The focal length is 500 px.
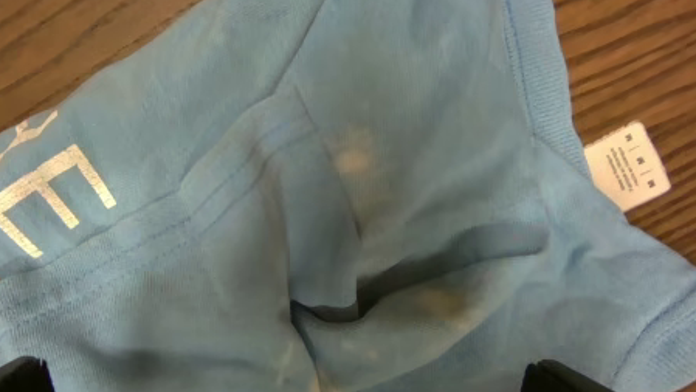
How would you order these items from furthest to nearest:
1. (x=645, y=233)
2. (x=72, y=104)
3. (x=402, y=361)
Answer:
(x=645, y=233) → (x=402, y=361) → (x=72, y=104)

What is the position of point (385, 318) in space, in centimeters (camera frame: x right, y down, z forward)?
(1.1, 3.8, 15.8)

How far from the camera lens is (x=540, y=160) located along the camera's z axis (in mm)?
171

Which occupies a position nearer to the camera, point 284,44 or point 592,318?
point 284,44

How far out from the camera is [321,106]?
15.5 centimetres

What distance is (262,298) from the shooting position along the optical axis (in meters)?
0.152

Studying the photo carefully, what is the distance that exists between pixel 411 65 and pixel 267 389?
11.1cm

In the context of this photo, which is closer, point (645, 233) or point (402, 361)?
point (402, 361)

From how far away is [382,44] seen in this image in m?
0.156

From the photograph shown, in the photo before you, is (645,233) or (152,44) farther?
(645,233)

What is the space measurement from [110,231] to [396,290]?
0.092 meters

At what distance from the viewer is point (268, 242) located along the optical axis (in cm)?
15.2

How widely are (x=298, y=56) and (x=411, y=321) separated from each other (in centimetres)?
8.7

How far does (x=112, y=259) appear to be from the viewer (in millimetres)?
145

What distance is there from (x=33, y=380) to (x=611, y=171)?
7.14 inches

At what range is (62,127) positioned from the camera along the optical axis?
0.136m

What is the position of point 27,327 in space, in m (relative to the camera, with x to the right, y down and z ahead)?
(-0.095, 0.039, 0.137)

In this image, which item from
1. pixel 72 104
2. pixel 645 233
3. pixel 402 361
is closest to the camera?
pixel 72 104

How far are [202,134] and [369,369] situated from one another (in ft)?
0.292

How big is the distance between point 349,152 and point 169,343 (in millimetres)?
82

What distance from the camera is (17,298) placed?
136mm

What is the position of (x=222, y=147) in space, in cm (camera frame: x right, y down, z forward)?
(-3.8, -1.4, 14.6)

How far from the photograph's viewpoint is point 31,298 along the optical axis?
13.8 cm
